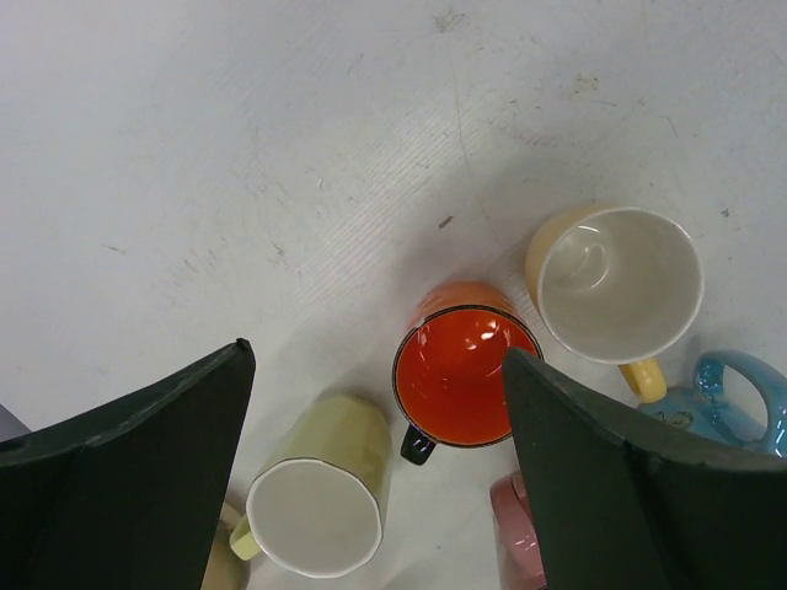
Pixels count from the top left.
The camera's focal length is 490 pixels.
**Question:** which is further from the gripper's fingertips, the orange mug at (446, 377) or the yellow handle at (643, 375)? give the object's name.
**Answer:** the orange mug

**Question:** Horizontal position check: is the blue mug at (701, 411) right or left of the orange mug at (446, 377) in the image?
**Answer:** right

